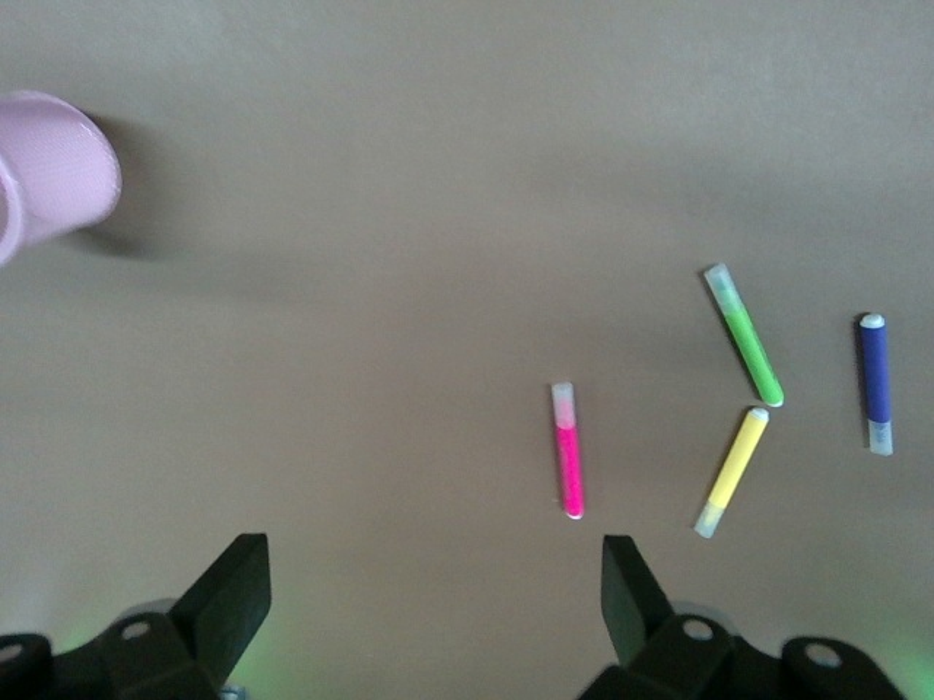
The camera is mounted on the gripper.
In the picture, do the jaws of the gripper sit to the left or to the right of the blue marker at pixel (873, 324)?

Left.

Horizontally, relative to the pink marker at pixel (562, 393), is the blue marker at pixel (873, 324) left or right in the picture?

Right.

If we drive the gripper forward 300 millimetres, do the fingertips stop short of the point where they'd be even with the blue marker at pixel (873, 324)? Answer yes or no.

No.

